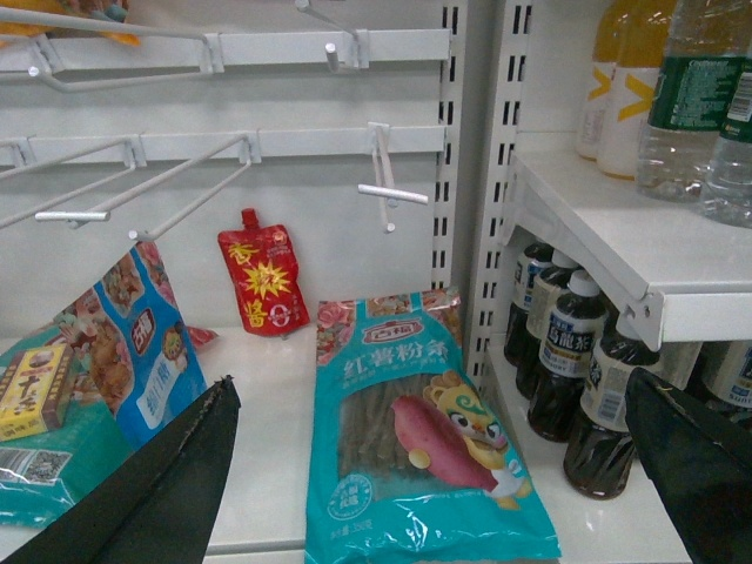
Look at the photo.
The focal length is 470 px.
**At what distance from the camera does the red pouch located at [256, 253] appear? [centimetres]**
62.2 cm

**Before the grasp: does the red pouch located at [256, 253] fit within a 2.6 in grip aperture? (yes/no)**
No

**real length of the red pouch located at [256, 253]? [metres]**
0.177 m

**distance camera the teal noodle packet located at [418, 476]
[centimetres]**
40.4 cm

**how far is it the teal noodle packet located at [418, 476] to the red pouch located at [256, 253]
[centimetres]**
36.2 cm

